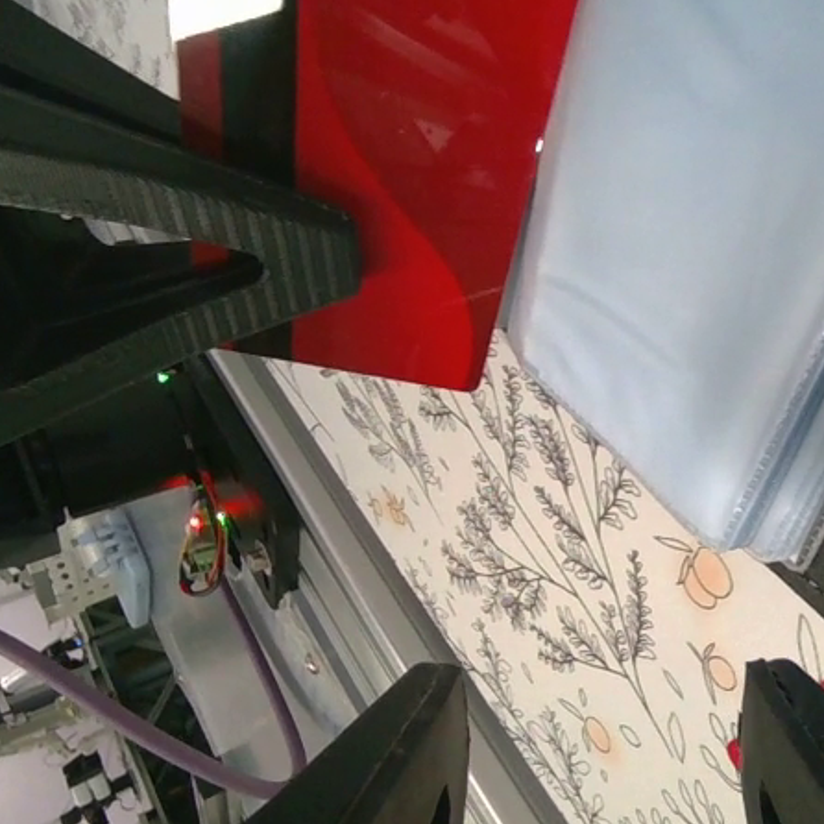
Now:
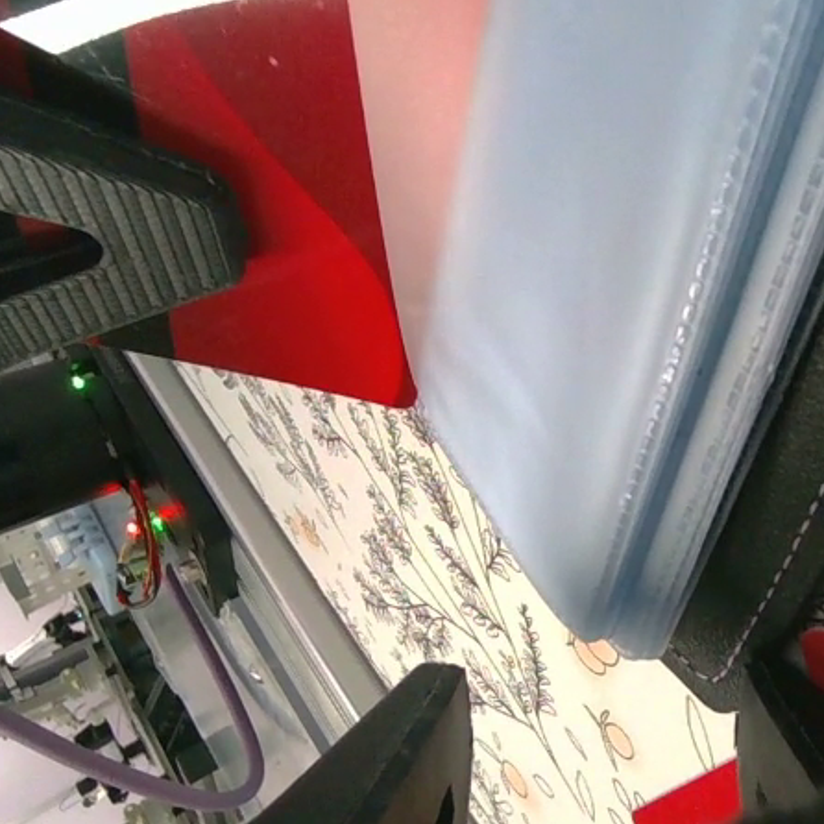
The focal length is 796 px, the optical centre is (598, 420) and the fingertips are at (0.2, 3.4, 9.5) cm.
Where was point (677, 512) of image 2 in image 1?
[822, 428]
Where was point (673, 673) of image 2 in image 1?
[798, 594]
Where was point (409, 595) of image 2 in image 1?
[504, 561]
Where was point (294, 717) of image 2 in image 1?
[346, 707]
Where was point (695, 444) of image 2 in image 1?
out of view
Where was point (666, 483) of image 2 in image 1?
[815, 402]
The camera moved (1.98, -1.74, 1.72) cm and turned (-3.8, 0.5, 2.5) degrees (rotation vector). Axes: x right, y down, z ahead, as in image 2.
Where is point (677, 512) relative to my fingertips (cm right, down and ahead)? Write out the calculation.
In image 1: (822, 428)
Lens distortion: small
Corrected for the turn = (822, 428) rotated by (3.8, -0.5, -2.5) degrees = (814, 366)
Shift in y = 366 − 512 = -146 px
Pixels from centre = 366 − 420 = -54 px
Depth = (focal length × move down − pixels from centre × move ahead) / shift = (796 × (-1.74) − (-54) × 1.72) / (-146) = (-1385.04 − (-92.88)) / (-146) = -1292.16 / (-146) = 8.9 cm
Right of the camera = (x − centre x) × depth / focal length = (677 − 598) × 8.9 / 796 = 0.9 cm
Down from the camera = (y − centre y) × depth / focal length = (512 − 420) × 8.9 / 796 = 1.0 cm
Offset = (right, down, depth) − fingertips = (0.9, 1.0, 8.9) − (0.2, 3.4, 9.5) = (0.7, -2.4, -0.6) cm
Would the fingertips close on that exact spot? no
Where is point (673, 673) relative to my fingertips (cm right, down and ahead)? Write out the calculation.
In image 1: (798, 594)
Lens distortion: small
Corrected for the turn = (798, 594) rotated by (3.8, -0.5, -2.5) degrees = (794, 531)
Shift in y = 531 − 673 = -142 px
Pixels from centre = 531 − 420 = 111 px
Depth = (focal length × move down − pixels from centre × move ahead) / shift = (796 × (-1.74) − 111 × 1.72) / (-142) = (-1385.04 − 190.92) / (-142) = -1575.96 / (-142) = 11.1 cm
Right of the camera = (x − centre x) × depth / focal length = (673 − 598) × 11.1 / 796 = 1.0 cm
Down from the camera = (y − centre y) × depth / focal length = (673 − 420) × 11.1 / 796 = 3.5 cm
Offset = (right, down, depth) − fingertips = (1.0, 3.5, 11.1) − (0.2, 3.4, 9.5) = (0.8, 0.1, 1.6) cm
Would the fingertips close on that exact spot? maybe
